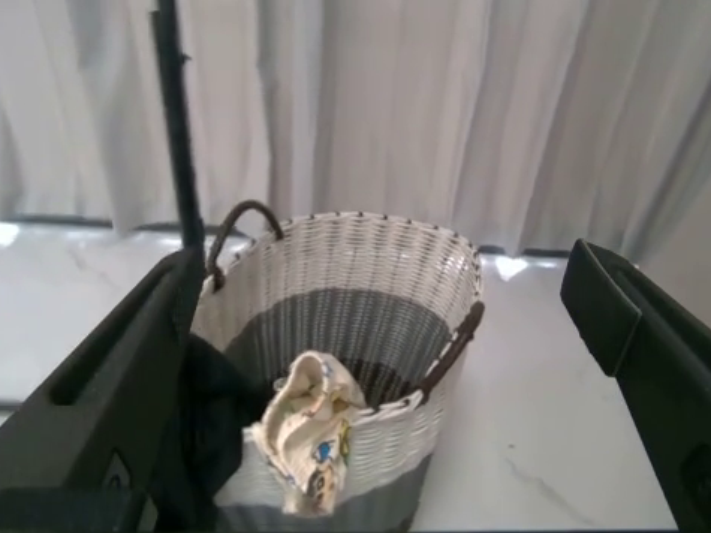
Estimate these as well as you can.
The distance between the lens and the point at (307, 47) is 116cm.
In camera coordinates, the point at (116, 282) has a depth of 127cm.
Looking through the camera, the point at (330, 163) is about 137cm away.
